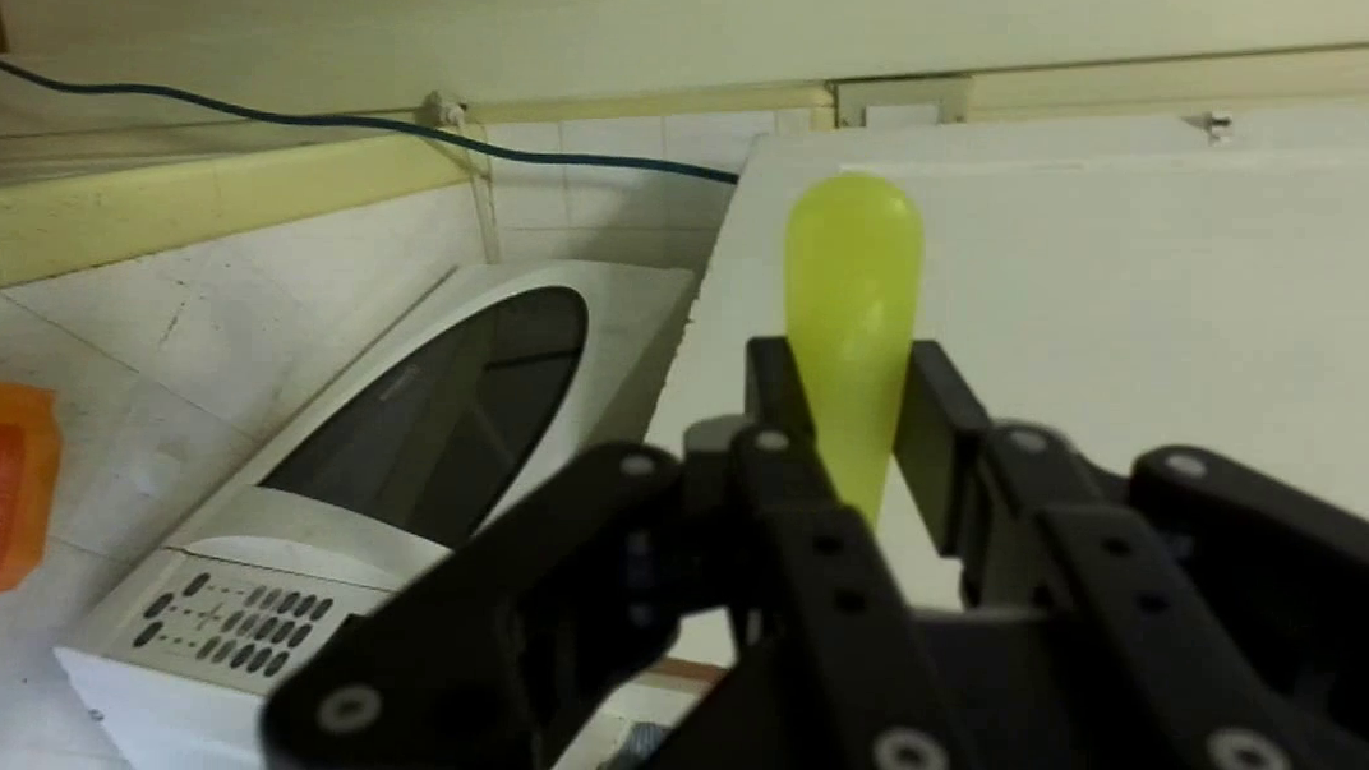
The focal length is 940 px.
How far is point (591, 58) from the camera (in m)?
0.972
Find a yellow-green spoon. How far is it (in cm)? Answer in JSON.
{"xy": [856, 222], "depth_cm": 15.2}
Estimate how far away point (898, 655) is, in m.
0.080
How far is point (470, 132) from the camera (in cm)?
95.5
